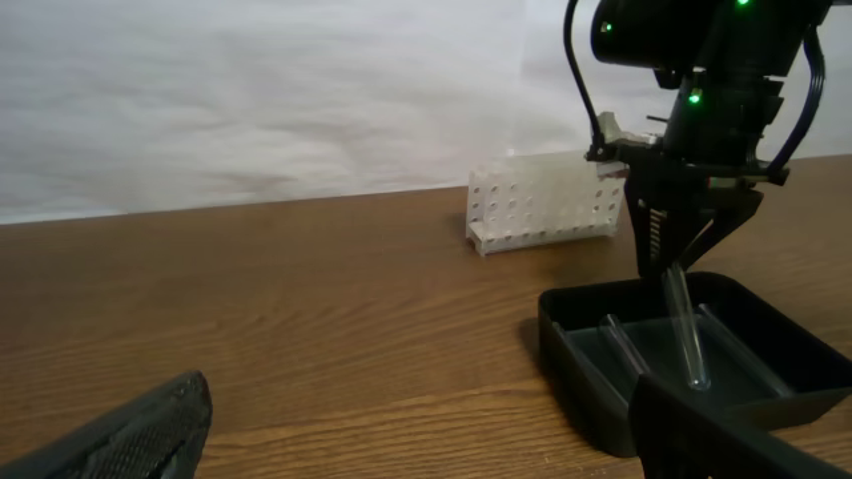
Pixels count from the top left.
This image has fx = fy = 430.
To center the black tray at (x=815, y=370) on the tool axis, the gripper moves 27.1cm to the right and 14.3cm down.
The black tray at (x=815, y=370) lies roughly 35.4cm from the fingertips.
